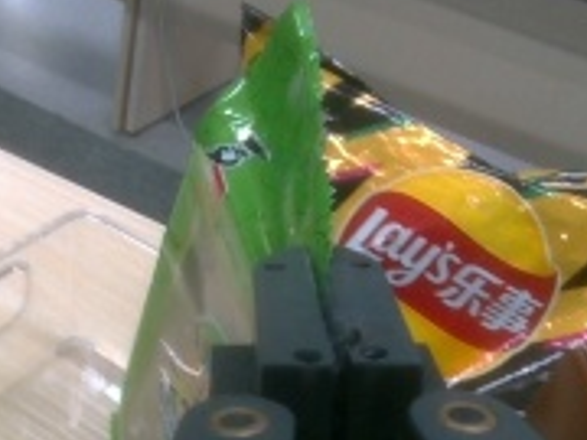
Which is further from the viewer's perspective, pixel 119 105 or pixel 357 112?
pixel 119 105

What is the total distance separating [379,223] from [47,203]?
30.3 centimetres

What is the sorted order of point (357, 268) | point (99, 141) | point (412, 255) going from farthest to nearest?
1. point (99, 141)
2. point (412, 255)
3. point (357, 268)

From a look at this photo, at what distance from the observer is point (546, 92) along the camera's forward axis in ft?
4.58

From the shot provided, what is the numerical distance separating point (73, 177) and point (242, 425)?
1.57 m

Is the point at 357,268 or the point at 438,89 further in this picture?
the point at 438,89

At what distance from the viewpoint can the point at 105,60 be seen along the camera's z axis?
2088 mm

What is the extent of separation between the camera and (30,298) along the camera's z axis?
0.30 meters

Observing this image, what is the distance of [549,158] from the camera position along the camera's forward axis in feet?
4.77

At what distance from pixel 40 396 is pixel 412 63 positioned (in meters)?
1.26

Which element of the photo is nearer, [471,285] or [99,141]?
[471,285]

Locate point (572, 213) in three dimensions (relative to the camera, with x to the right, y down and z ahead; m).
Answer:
(0.072, -0.001, 0.190)

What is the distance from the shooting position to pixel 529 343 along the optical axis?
0.19 metres

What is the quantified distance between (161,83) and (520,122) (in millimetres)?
857

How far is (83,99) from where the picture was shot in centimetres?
186.2

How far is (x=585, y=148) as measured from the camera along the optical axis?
1.42 m

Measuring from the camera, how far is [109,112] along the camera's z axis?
1.84m

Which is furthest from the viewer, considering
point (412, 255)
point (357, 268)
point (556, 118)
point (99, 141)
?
point (99, 141)

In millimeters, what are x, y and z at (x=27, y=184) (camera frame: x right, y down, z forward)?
(-170, -23, 444)

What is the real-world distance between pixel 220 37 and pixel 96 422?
1.38m

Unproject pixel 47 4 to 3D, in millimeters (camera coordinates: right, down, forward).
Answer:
(-809, -704, 2314)

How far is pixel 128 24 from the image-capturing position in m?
1.63
